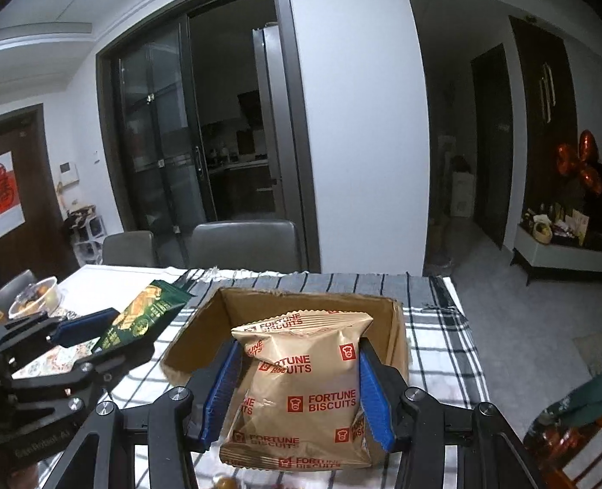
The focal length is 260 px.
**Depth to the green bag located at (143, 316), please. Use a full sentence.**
The range from the camera to the green bag located at (143, 316) is 15 cm.

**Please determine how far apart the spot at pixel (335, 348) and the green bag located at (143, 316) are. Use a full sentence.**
Measured point to point, the spot at pixel (335, 348) and the green bag located at (143, 316) are 13 cm apart.

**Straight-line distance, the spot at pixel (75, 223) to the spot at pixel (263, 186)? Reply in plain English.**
Straight-line distance, the spot at pixel (75, 223) to the spot at pixel (263, 186): 240 cm.

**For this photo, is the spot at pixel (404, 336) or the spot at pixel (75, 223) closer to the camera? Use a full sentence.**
Of the spot at pixel (404, 336) and the spot at pixel (75, 223), the one in front from the camera's view is the spot at pixel (404, 336).

